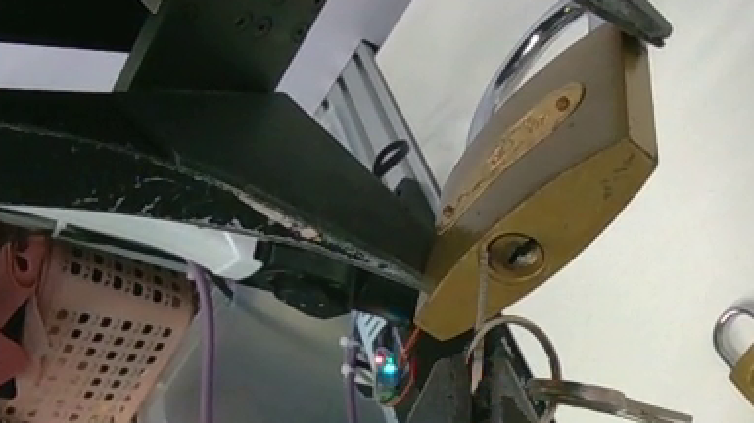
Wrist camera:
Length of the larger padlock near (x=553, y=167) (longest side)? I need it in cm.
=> 6.5 cm
